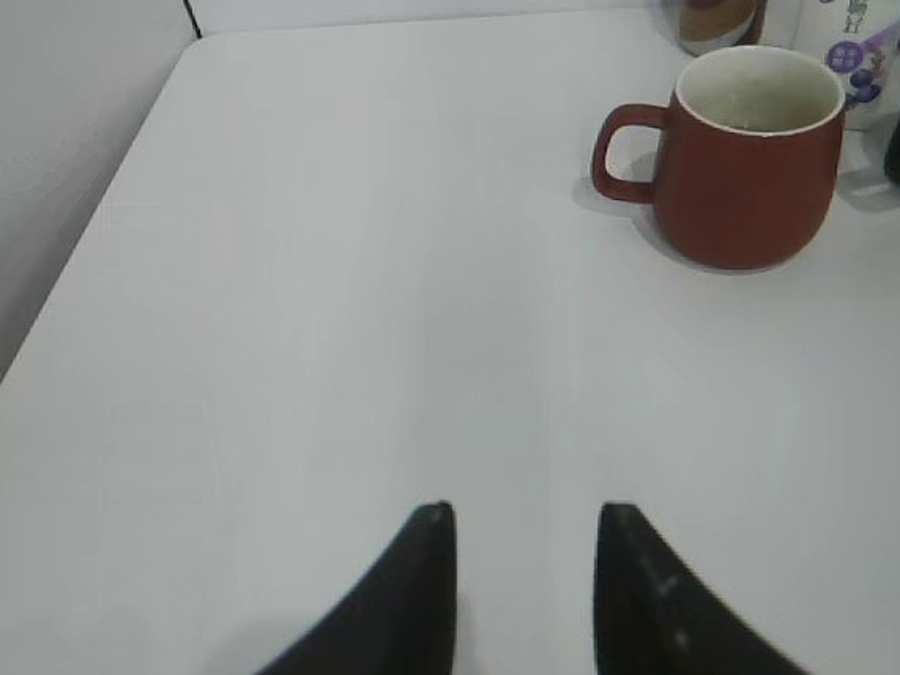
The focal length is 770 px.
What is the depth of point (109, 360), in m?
0.387
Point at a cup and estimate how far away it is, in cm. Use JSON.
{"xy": [741, 193], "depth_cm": 36.4}
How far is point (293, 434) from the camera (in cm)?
34.9
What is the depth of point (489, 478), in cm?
32.7
